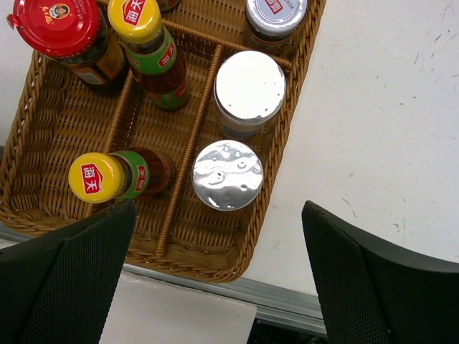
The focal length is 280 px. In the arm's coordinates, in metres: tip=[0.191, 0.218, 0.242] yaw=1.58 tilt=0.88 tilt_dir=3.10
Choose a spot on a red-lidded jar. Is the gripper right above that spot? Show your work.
Red-lidded jar: at (56, 25)
Going straight down, the gripper lands at: (216, 196)
Gap right in the image ≈ -0.131 m
Gap up in the image ≈ 0.137 m
Image right, in the arm's axes = (cos(yaw), sin(yaw)) = (cos(1.58), sin(1.58)) = (-0.009, 1.000)
Image up, in the arm's axes = (-sin(yaw), cos(yaw)) = (-1.000, -0.009)
Move = gap right * image right + gap up * image up = -0.131 * (-0.009, 1.000) + 0.137 * (-1.000, -0.009) = (-0.136, -0.132) m
Goal = tip + move = (0.191, 0.218) + (-0.136, -0.132) = (0.055, 0.086) m
Length of the move = sqrt((-0.136)^2 + (-0.132)^2) = 0.190 m
Lined up (within 0.02 m)? 0.190 >= 0.02, so no
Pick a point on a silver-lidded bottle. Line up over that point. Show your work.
Silver-lidded bottle: at (227, 175)
Going straight down, the gripper lands at: (216, 196)
Gap right in the image ≈ 0.009 m
Gap up in the image ≈ 0.017 m
Image right, in the arm's axes = (cos(yaw), sin(yaw)) = (cos(1.58), sin(1.58)) = (-0.009, 1.000)
Image up, in the arm's axes = (-sin(yaw), cos(yaw)) = (-1.000, -0.009)
Move = gap right * image right + gap up * image up = 0.009 * (-0.009, 1.000) + 0.017 * (-1.000, -0.009) = (-0.017, 0.009) m
Goal = tip + move = (0.191, 0.218) + (-0.017, 0.009) = (0.174, 0.227) m
Length of the move = sqrt((-0.017)^2 + 0.009^2) = 0.019 m
Lined up before moving (within 0.02 m)? 0.019 < 0.02, so yes
